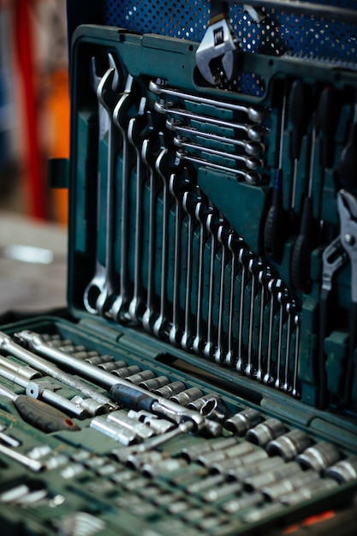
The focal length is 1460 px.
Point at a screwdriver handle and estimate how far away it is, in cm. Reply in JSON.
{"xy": [303, 250], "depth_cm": 159.3}
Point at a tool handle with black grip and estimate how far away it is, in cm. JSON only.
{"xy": [43, 415], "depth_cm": 162.7}
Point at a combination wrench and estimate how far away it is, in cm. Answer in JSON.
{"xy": [106, 126], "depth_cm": 182.9}
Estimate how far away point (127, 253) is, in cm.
185.2
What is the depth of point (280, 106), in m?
1.59
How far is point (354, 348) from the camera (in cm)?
156.9
